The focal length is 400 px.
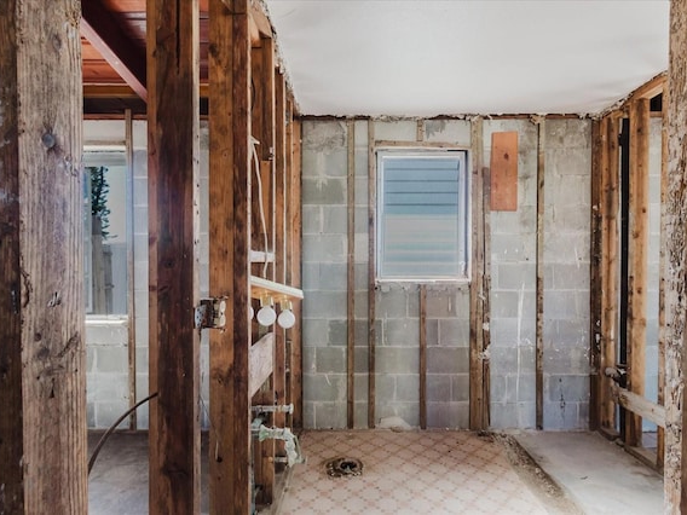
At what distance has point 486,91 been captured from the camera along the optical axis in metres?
2.80

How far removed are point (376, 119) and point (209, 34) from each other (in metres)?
1.86

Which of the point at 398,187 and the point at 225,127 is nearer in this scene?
the point at 225,127

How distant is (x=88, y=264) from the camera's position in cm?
345

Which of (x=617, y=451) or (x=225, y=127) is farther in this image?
(x=617, y=451)

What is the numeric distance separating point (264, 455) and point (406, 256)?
2743 mm

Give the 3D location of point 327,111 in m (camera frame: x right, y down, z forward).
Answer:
(-0.13, -1.16, 3.19)

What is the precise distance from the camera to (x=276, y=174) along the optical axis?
244 centimetres

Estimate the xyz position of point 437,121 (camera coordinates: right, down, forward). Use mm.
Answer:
(774, -1120, 3278)

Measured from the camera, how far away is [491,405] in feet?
10.7

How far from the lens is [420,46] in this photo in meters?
2.20

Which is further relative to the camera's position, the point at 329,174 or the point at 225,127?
the point at 329,174

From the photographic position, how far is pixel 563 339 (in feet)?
10.6

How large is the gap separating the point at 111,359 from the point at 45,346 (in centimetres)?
326

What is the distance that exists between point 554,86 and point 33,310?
3.14 m

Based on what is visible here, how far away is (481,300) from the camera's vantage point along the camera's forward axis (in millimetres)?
3242

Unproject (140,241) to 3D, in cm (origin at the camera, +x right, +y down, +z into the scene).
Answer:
(-161, -13, 323)

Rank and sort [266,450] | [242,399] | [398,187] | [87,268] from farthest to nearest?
[398,187] > [87,268] > [266,450] > [242,399]

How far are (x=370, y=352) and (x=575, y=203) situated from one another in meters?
2.06

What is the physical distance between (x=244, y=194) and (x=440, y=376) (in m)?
2.39

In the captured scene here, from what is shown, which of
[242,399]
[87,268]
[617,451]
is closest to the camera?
[242,399]

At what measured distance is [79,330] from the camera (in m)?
0.55

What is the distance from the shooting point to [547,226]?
3.25 m
